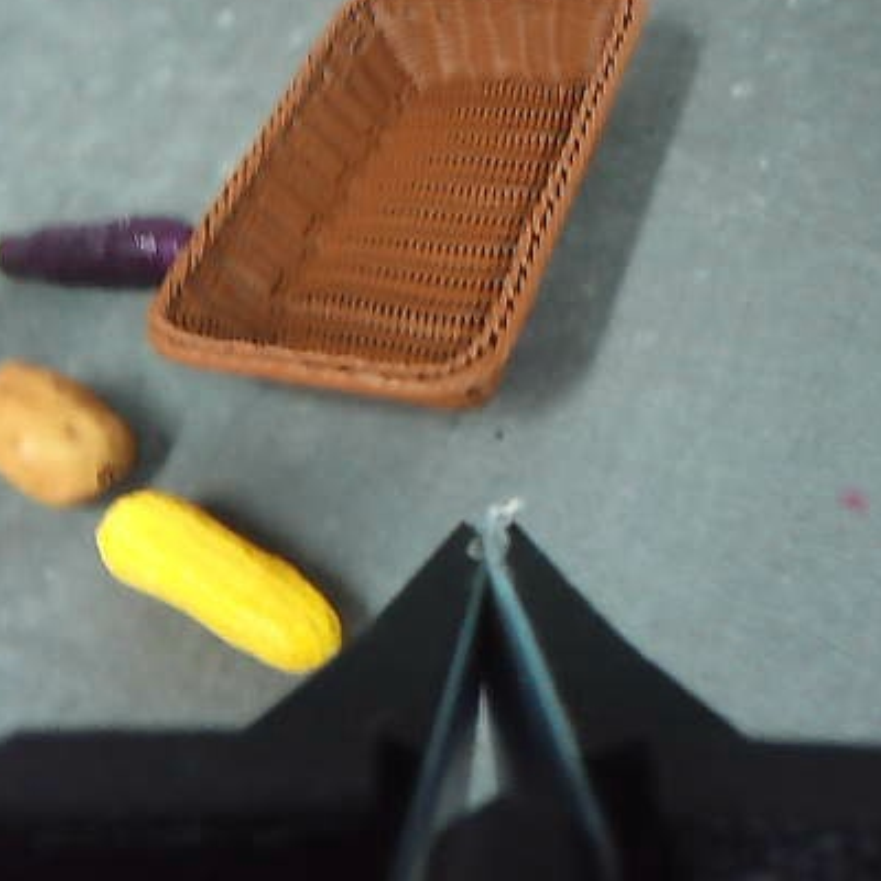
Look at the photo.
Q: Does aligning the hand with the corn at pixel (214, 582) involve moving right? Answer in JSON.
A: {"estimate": false}
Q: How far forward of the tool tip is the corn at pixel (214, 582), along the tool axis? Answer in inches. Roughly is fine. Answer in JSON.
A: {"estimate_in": 9}
